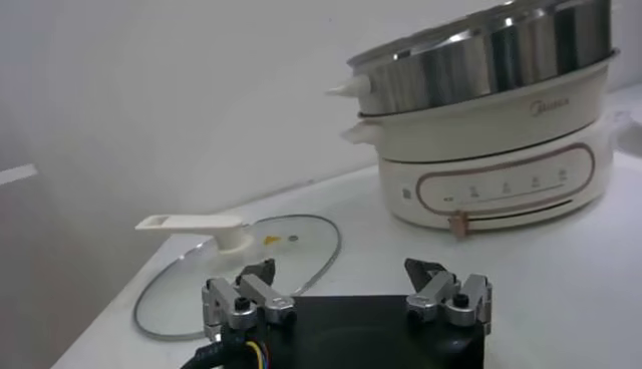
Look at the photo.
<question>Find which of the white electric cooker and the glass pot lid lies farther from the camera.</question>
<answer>the glass pot lid</answer>
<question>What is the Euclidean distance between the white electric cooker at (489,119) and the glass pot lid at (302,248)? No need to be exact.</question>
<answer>approx. 0.28 m</answer>
